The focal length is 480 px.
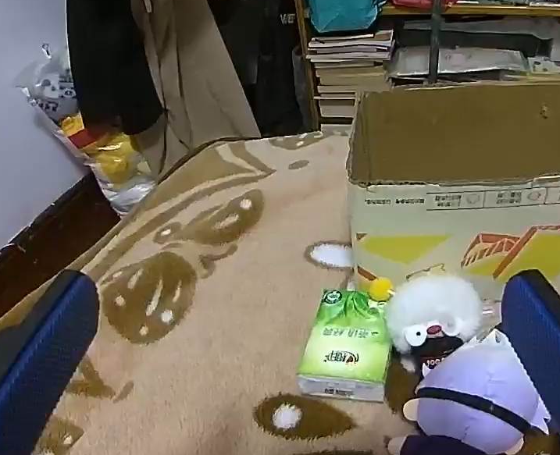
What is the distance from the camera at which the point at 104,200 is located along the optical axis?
1336 mm

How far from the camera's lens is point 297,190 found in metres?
0.48

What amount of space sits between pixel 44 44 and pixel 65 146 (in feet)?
0.87

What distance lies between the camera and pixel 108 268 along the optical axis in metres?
0.47

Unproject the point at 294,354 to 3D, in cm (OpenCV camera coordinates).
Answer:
(0.9, 8.9, 32.7)

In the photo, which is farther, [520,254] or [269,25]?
[269,25]

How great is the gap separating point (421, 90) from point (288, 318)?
0.21 meters

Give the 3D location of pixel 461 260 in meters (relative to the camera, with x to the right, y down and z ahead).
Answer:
(0.121, 0.025, 0.308)

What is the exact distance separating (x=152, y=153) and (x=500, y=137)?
0.90 metres

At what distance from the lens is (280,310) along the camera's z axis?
1.188ft

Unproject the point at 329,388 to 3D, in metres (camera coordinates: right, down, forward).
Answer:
(0.029, 0.100, 0.284)

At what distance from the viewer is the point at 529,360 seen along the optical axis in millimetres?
94

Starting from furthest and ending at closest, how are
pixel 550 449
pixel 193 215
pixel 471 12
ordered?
pixel 471 12 > pixel 193 215 > pixel 550 449

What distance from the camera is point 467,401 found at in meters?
0.23

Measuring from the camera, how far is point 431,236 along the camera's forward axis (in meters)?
0.30

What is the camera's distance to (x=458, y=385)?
23.8cm

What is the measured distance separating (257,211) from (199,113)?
0.74 meters

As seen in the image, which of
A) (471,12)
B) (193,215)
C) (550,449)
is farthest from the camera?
(471,12)

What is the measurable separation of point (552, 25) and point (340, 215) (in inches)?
33.05

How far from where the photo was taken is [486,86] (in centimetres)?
36.7

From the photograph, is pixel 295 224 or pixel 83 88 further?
pixel 83 88

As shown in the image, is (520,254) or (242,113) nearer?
(520,254)

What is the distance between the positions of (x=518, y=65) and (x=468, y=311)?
0.89m
